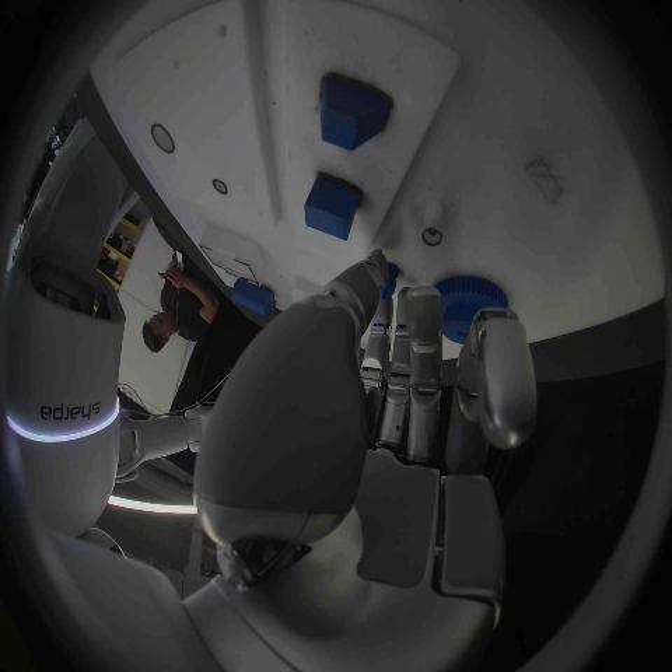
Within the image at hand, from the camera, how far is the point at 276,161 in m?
0.08

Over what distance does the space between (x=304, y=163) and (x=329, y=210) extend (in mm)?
22

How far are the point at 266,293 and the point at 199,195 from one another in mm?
142

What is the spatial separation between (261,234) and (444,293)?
0.457 feet

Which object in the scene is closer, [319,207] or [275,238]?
[319,207]

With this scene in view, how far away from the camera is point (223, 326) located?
1364mm

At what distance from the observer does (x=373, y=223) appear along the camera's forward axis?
0.08 meters

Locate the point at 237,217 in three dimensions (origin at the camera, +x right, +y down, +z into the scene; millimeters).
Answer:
(-75, -71, 119)

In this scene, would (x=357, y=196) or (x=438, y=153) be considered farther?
(x=357, y=196)

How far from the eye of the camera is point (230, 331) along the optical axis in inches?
54.45

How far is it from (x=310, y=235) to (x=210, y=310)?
1396 mm

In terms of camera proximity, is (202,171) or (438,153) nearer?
(438,153)

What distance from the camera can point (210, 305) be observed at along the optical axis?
1.16 metres

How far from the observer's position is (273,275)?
7.87 inches

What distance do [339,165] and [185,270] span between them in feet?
4.72

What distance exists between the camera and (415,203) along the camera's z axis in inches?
2.80

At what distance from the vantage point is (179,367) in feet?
4.64

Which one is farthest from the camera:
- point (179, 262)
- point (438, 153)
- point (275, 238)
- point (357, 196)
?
point (179, 262)

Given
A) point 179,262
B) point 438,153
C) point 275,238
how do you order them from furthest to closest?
point 179,262 > point 275,238 > point 438,153

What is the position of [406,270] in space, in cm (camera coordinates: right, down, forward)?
(4.3, -3.4, 11.3)

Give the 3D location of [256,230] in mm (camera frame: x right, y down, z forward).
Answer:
(-65, -69, 135)

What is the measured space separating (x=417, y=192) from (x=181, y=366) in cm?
204.1

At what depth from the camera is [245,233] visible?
0.14 metres
